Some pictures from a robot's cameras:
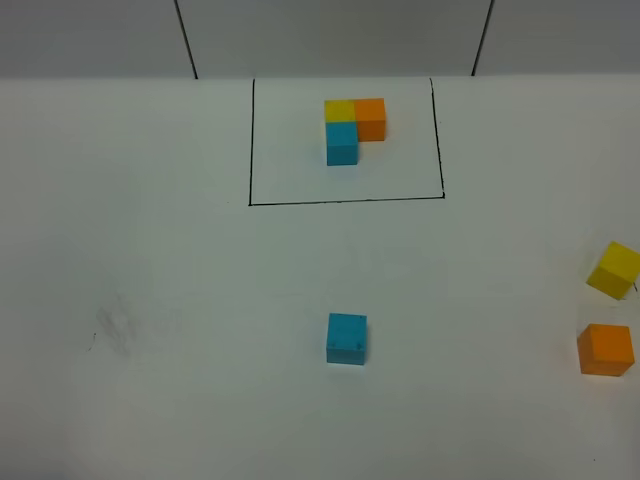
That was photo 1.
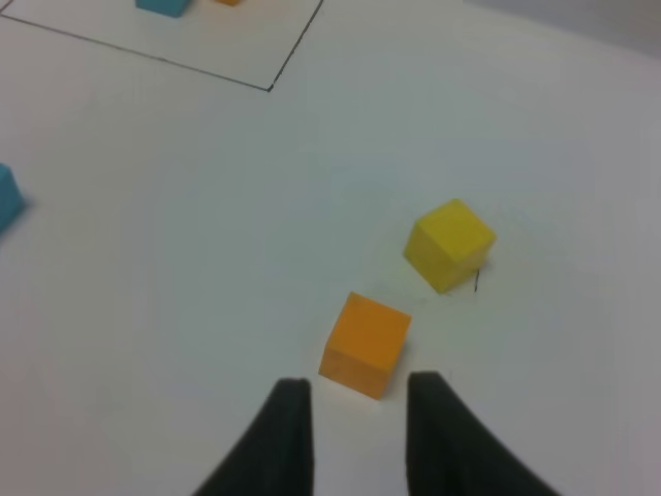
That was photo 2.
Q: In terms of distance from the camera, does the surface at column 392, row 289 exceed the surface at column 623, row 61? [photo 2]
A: No.
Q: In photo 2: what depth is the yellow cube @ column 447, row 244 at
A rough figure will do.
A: About 41 cm.
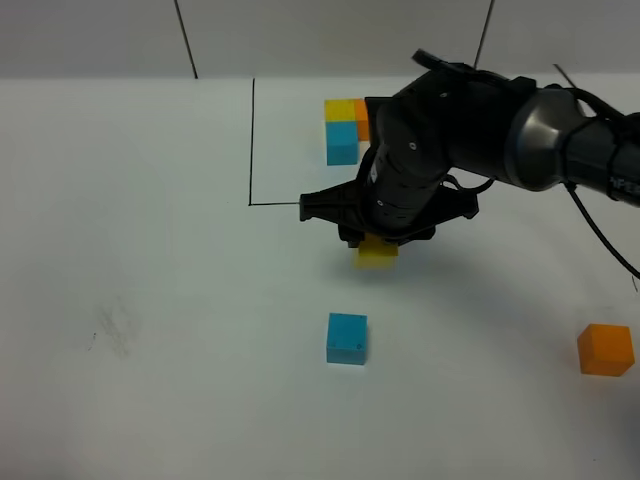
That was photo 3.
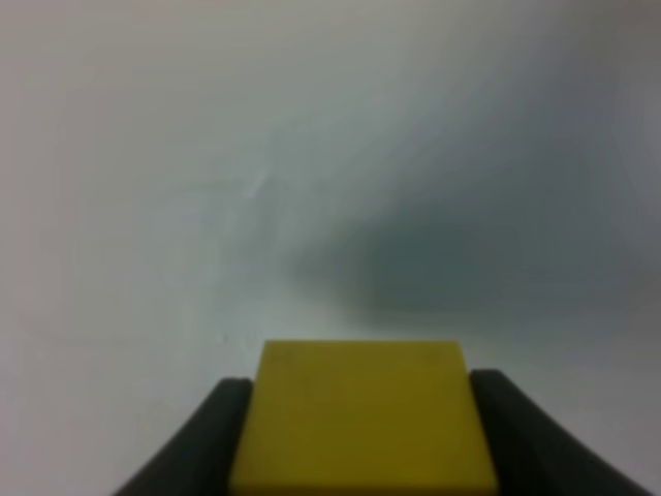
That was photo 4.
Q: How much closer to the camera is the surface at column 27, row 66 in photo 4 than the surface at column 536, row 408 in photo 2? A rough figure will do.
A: 18 cm.
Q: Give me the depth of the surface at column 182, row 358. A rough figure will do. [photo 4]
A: About 22 cm.
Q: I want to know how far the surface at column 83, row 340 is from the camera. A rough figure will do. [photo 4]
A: About 22 cm.
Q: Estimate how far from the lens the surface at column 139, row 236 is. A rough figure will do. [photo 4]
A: About 21 cm.
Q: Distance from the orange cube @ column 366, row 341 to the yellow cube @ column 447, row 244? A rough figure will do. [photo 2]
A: About 9 cm.
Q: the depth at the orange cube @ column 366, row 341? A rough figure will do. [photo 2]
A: About 36 cm.
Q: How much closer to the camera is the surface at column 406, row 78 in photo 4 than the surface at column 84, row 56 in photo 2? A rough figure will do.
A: 34 cm.
